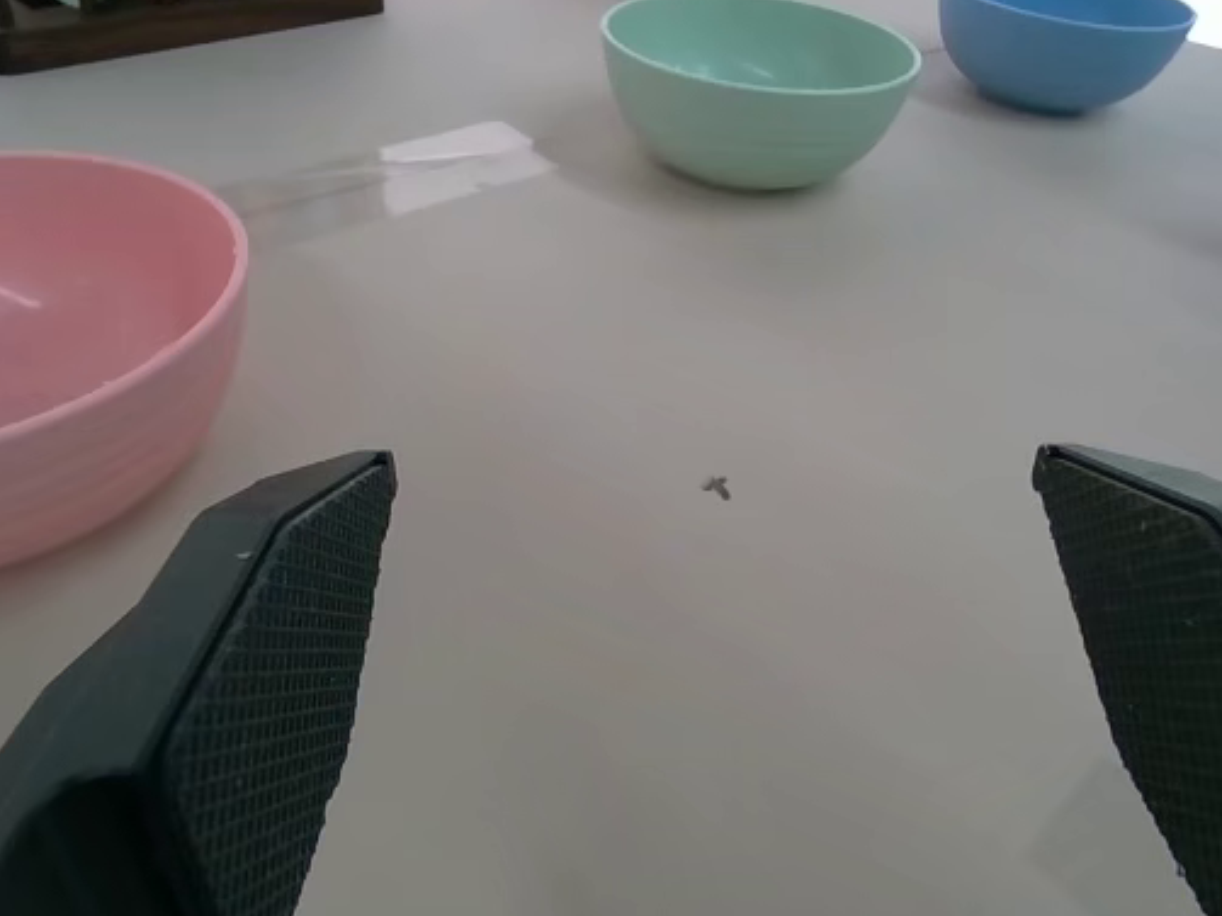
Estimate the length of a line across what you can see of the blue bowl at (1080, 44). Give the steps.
Physical size: about 11.9 cm
Opposite edges: (942, 21), (1169, 59)
Apparent size = sqrt((1169 - 942)^2 + (59 - 21)^2) = 230 px
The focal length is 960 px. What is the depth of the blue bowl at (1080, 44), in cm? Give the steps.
Depth = focal length * physical size / apparent size = 960 * 11.9 / 230 = 49.7 cm
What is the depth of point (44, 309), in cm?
27.2
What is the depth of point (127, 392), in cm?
18.9
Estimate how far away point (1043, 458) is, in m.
0.103
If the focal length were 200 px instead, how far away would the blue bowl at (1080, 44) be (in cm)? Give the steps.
Depth = focal length * physical size / apparent size = 200 * 11.9 / 230 = 10.3 cm
